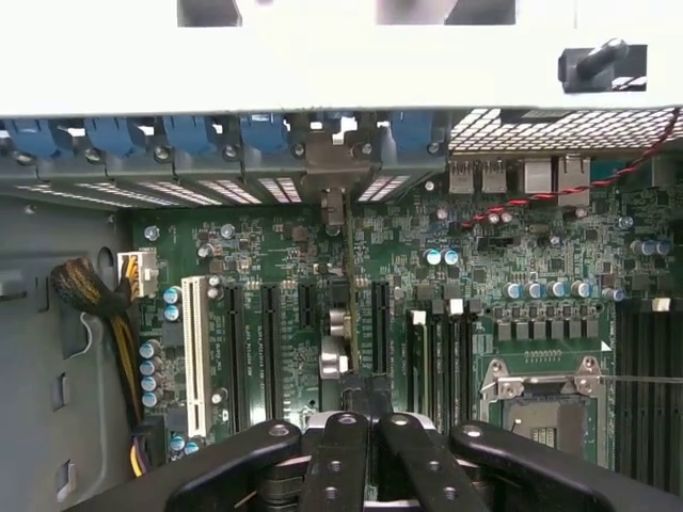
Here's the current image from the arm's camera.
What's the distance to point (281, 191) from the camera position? Approx. 17.5 centimetres.
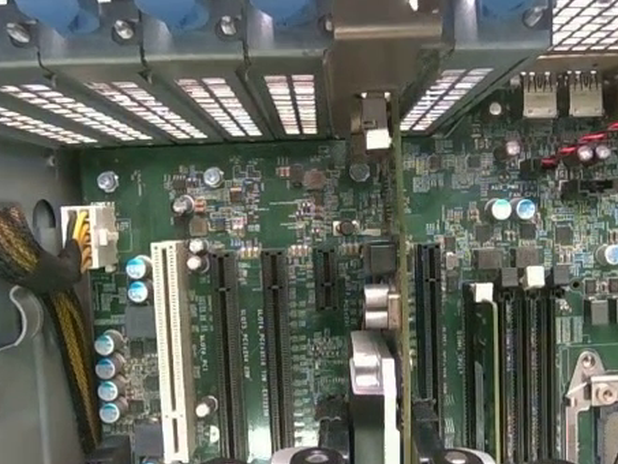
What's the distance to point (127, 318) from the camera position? Approx. 21.5 centimetres.
